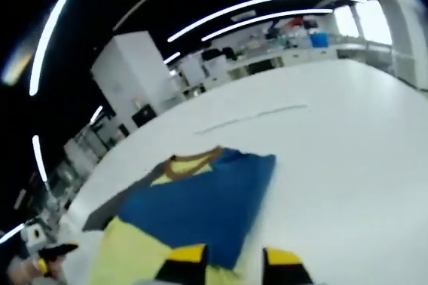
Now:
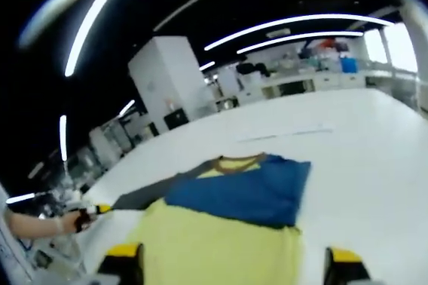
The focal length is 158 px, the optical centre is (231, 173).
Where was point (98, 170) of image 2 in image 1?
[77, 183]
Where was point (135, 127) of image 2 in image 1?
[107, 131]
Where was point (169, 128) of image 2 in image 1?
[138, 127]
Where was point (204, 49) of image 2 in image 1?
[167, 41]
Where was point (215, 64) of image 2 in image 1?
[180, 55]
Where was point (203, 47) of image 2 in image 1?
[166, 39]
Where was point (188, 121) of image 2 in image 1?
[155, 115]
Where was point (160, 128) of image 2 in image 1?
[130, 128]
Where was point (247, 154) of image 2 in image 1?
[203, 150]
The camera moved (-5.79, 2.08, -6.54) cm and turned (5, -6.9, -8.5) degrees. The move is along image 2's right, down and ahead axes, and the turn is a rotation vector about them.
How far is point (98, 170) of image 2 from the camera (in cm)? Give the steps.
In image 1: (77, 183)
Lens distortion: too large to triangulate
Estimated depth ≈ 387.6 cm
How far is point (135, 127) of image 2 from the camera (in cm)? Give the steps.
In image 1: (107, 131)
Lens distortion: too large to triangulate
Estimated depth ≈ 471.9 cm
